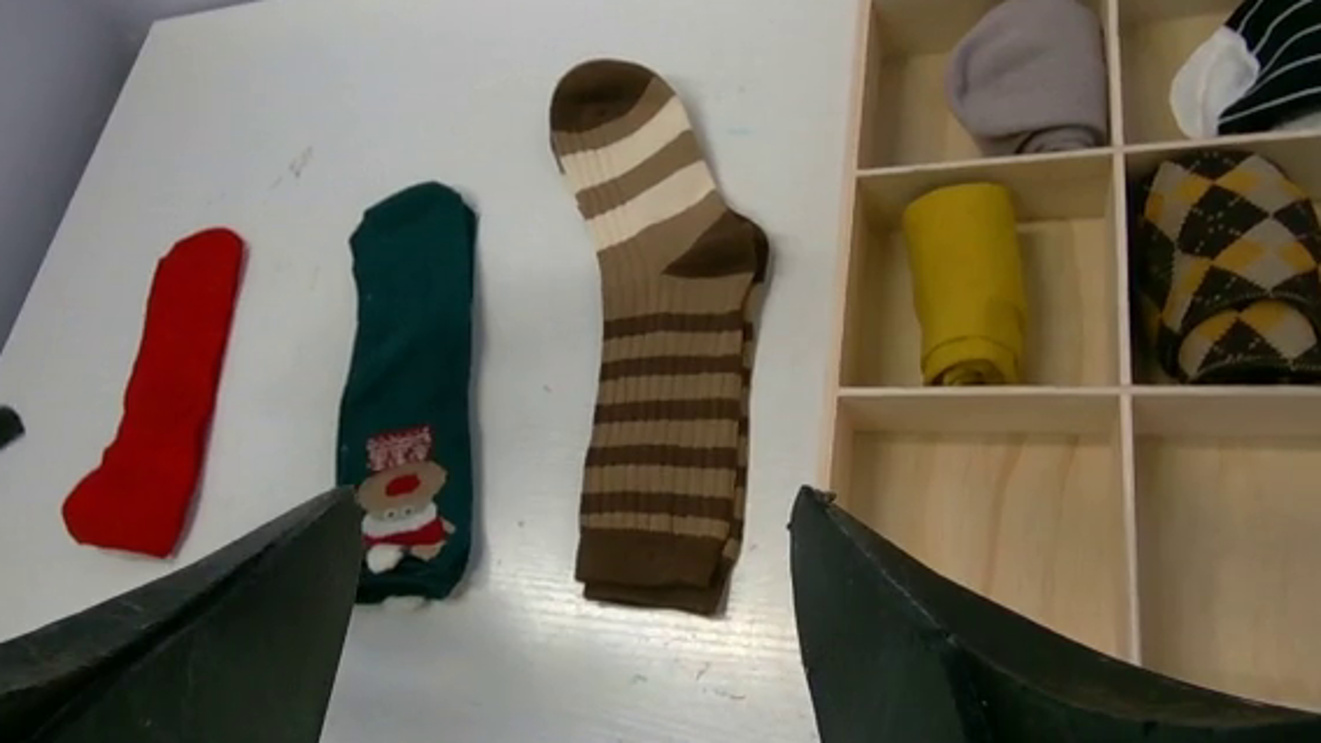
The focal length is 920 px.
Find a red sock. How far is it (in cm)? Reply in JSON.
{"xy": [131, 504], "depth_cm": 56.9}
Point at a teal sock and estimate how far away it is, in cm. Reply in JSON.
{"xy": [406, 399], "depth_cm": 51.6}
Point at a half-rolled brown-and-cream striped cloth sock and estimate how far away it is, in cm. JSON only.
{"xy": [681, 257], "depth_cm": 48.6}
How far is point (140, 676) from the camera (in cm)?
8.1
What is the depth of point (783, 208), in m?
0.486
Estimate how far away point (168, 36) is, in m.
0.805
